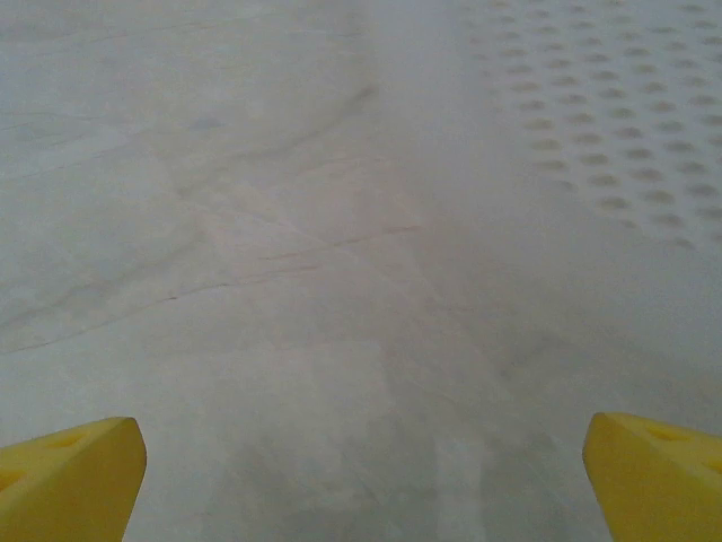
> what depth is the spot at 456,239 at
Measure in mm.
160 mm.
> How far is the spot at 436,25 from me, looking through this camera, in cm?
20.0 cm.
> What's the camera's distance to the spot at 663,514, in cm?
7.1 cm.
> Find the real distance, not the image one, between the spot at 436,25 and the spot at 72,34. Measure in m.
0.175 m.
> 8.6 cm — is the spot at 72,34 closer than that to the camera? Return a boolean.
False
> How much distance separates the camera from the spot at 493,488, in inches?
5.1 in.
